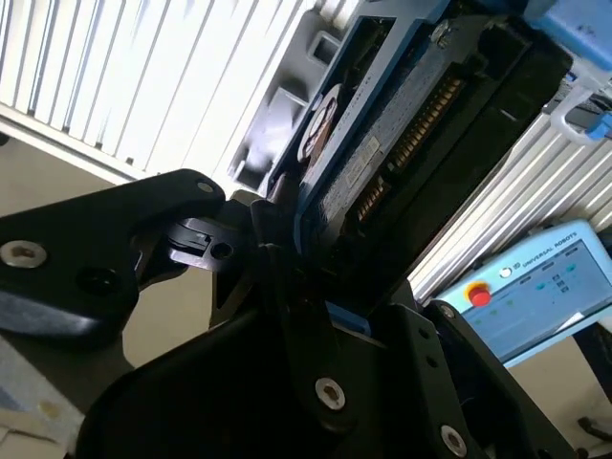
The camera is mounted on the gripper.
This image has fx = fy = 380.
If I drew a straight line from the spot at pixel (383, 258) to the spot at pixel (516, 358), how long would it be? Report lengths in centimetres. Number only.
67.5
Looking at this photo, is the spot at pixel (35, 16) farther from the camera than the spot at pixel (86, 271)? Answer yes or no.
Yes
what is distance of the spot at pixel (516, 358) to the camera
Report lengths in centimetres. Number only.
64.3
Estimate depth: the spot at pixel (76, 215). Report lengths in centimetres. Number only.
7.4
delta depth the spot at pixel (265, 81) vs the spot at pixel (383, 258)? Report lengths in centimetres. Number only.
34.0
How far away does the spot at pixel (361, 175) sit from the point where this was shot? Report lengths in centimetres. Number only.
10.1
